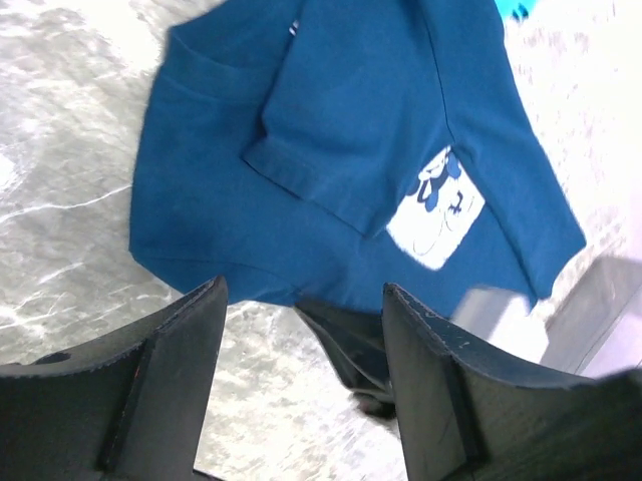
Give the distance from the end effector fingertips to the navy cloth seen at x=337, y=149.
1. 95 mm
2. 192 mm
2. 192 mm
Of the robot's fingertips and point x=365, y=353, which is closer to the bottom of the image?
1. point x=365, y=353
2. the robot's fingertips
1. point x=365, y=353
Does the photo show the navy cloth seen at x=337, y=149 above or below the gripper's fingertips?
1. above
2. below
1. above
